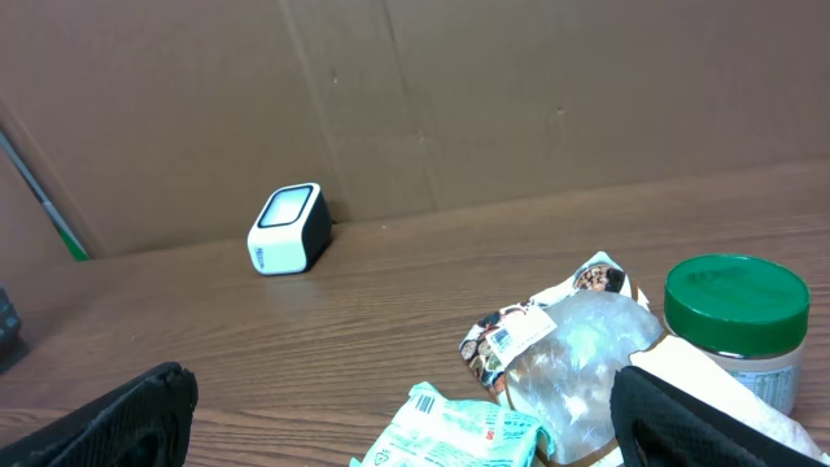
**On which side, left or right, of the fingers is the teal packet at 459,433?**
Right

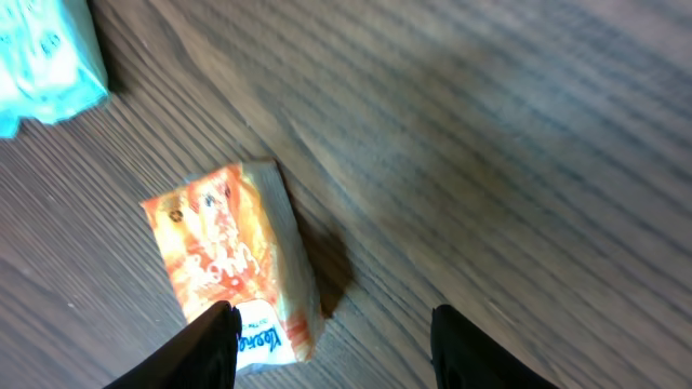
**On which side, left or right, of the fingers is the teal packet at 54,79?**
Left

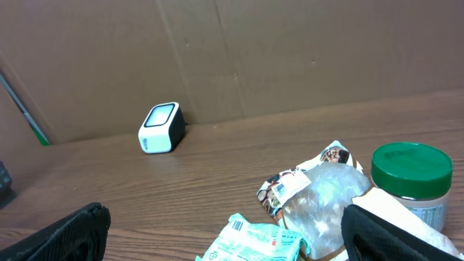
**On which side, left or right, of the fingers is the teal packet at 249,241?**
Right

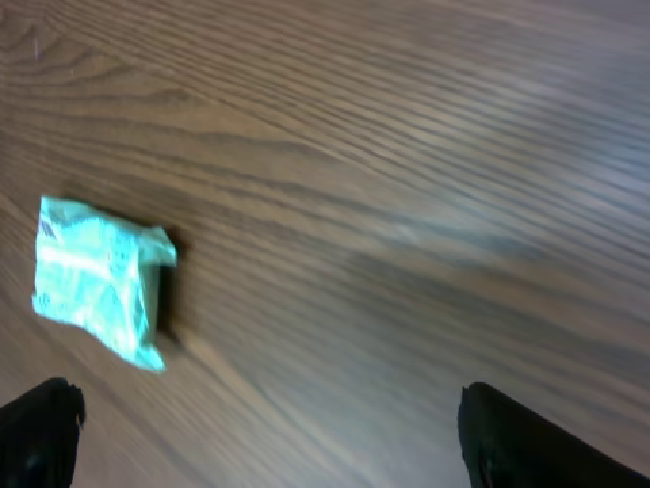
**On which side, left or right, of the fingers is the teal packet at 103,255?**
Left

